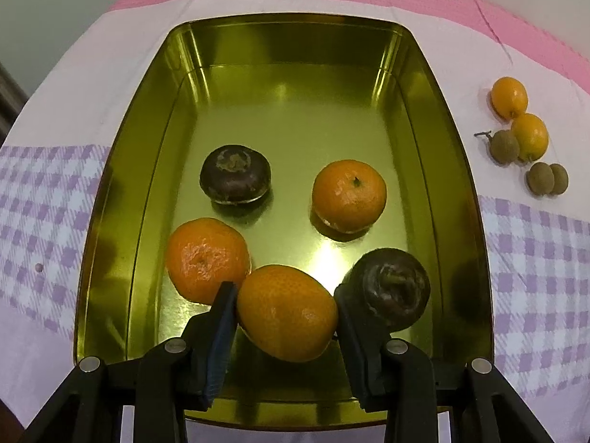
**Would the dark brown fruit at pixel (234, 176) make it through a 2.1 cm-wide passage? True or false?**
false

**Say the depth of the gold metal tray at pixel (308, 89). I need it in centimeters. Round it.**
Depth: 20 cm.

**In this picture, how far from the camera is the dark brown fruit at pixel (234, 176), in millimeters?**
Depth: 149 mm.

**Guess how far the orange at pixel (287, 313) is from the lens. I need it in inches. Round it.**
Its depth is about 4 in.

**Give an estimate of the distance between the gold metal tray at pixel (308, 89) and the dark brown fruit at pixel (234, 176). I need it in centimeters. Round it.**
About 10 cm.

